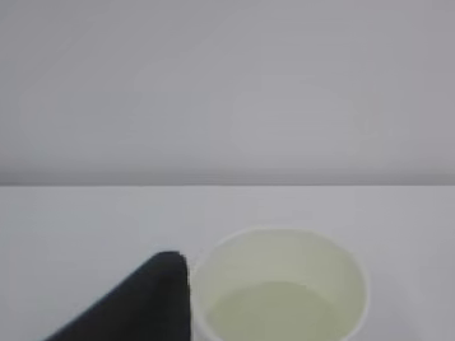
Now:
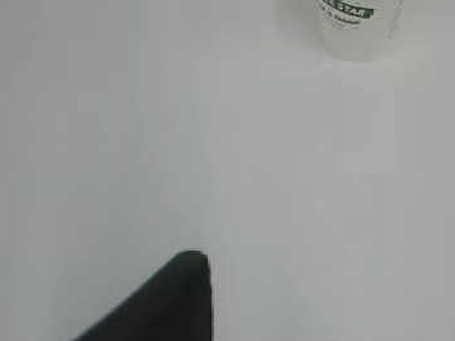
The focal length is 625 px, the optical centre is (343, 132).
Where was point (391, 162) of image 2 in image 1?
out of view
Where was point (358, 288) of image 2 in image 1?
out of view
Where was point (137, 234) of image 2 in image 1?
out of view
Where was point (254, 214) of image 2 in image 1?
out of view
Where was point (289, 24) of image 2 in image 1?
out of view
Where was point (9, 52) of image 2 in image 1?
out of view
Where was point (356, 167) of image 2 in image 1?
out of view
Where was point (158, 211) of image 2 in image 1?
out of view
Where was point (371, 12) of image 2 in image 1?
out of view
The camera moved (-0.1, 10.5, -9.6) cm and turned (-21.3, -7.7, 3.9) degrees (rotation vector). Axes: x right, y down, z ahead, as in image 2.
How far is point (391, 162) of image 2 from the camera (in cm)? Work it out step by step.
In image 1: out of view, so can't triangulate
Estimated depth ≈ 41.6 cm
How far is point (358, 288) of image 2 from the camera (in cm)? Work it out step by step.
In image 1: out of view, so can't triangulate
Estimated depth ≈ 36.2 cm
